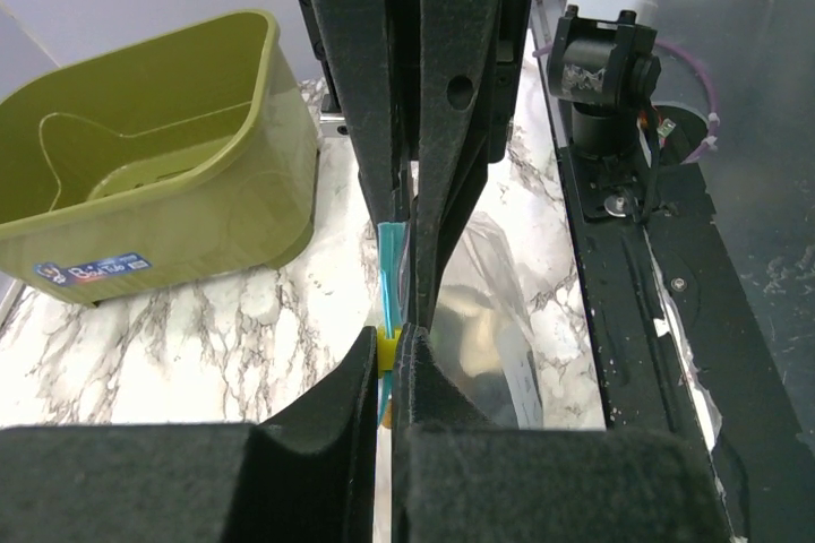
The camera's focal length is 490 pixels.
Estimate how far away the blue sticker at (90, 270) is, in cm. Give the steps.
True span ≈ 11.8 cm
Edges: (42, 276), (150, 264)
Span in the image = sqrt((150 - 42)^2 + (276 - 264)^2) = 109 px
Distance = focal length * true span / span in the image = 490 * 11.8 / 109 = 53.0 cm
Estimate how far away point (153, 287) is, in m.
0.551
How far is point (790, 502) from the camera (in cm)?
31.3
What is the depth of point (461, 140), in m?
0.144
